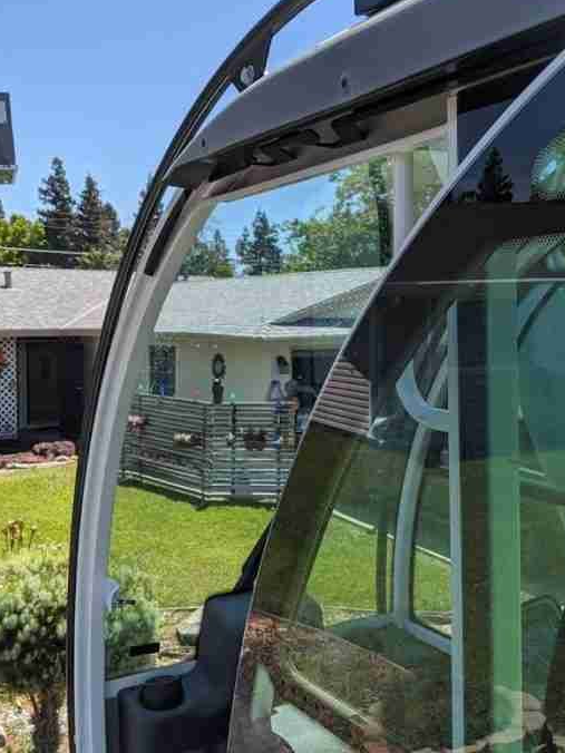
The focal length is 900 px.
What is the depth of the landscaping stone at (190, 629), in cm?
303.7
